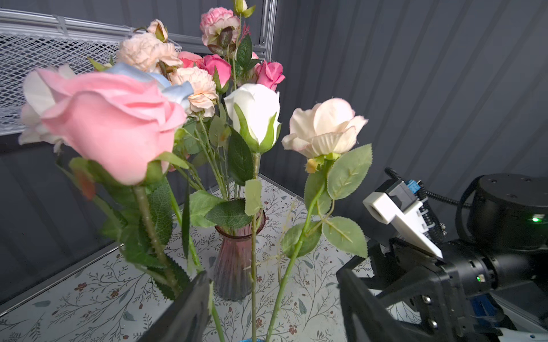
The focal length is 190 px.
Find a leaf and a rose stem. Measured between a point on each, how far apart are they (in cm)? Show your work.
Leaf: at (351, 166), depth: about 19.2 cm
Rose stem: at (320, 191), depth: about 19.7 cm
Offset in the image plane: about 3.8 cm
Depth offset = 19.7 - 19.2 = 0.5 cm
Total distance = sqrt(offset in the image plane^2 + depth offset^2) = sqrt(3.8^2 + 0.5^2) = 3.8 cm
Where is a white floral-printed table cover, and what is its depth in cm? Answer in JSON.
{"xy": [107, 303], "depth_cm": 40.5}
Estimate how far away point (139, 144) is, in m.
0.10
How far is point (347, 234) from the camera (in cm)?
20.5
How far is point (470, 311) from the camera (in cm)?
19.9
